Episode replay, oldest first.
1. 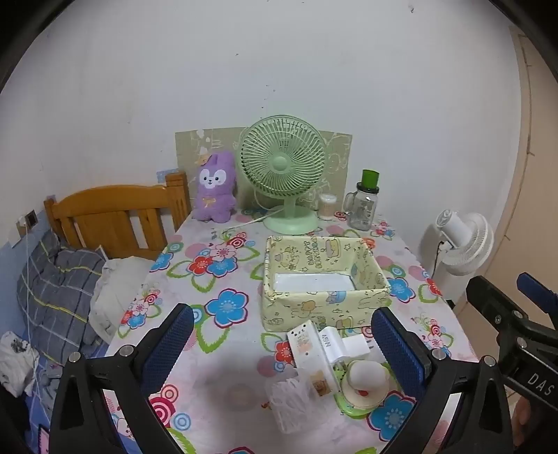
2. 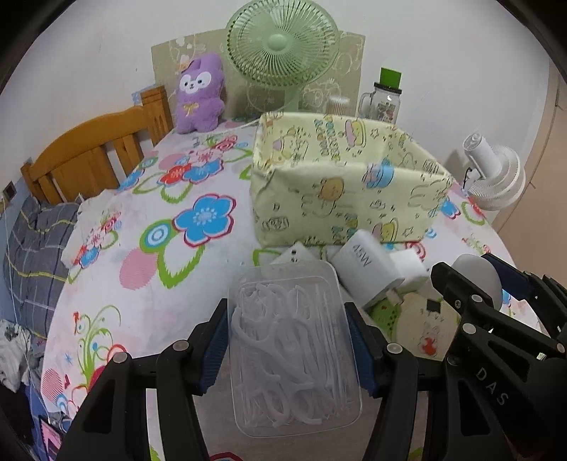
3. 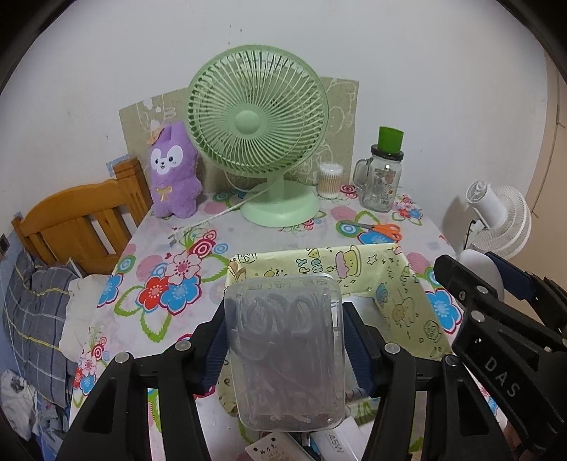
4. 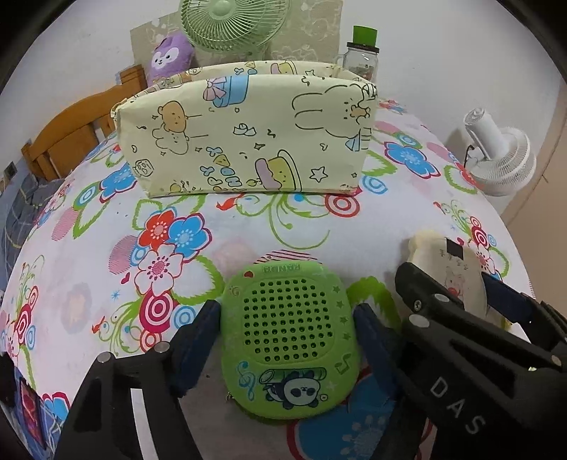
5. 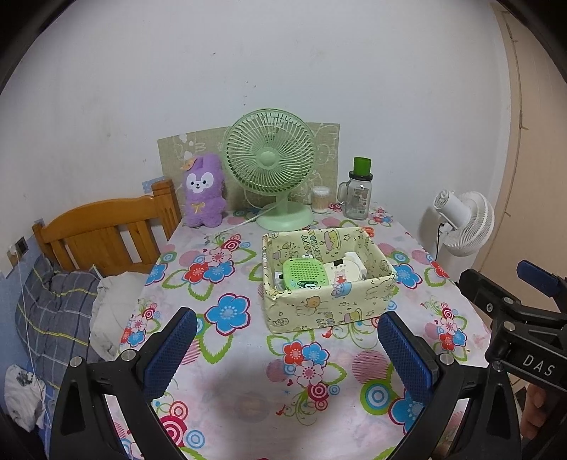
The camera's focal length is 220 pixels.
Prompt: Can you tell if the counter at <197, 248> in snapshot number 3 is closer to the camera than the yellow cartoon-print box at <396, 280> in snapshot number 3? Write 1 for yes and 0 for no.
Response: 0

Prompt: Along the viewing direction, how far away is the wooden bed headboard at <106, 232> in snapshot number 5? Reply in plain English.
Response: From the lens, the wooden bed headboard at <106, 232> in snapshot number 5 is about 25.9 inches away.

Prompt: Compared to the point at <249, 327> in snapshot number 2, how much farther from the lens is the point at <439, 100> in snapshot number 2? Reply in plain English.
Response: The point at <439, 100> in snapshot number 2 is more remote from the camera than the point at <249, 327> in snapshot number 2 by 14.4 inches.

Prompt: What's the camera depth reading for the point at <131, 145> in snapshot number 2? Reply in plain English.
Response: The camera sees the point at <131, 145> in snapshot number 2 at a depth of 20.4 inches.

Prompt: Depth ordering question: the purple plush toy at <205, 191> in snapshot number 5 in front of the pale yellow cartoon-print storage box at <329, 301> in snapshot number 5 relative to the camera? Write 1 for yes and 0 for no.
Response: 0

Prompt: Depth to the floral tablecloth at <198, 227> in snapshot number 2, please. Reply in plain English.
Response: The floral tablecloth at <198, 227> in snapshot number 2 is at a depth of 9.8 inches.

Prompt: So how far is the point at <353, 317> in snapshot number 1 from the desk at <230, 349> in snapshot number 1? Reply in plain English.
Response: A string stretched from the point at <353, 317> in snapshot number 1 to the desk at <230, 349> in snapshot number 1 would measure 8.1 inches.

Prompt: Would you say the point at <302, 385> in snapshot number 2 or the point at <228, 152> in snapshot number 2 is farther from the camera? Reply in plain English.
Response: Of the point at <302, 385> in snapshot number 2 and the point at <228, 152> in snapshot number 2, the one with the larger depth is the point at <228, 152> in snapshot number 2.

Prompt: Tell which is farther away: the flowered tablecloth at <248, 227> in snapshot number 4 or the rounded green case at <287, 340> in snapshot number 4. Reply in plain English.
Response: From the camera's viewpoint, the farther of the flowered tablecloth at <248, 227> in snapshot number 4 and the rounded green case at <287, 340> in snapshot number 4 is the flowered tablecloth.

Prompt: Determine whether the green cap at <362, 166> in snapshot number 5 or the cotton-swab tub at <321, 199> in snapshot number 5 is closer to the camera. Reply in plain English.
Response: Measured from the camera, the closer of the green cap at <362, 166> in snapshot number 5 and the cotton-swab tub at <321, 199> in snapshot number 5 is the green cap.

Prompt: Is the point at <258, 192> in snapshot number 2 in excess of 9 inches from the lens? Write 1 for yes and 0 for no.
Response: 0

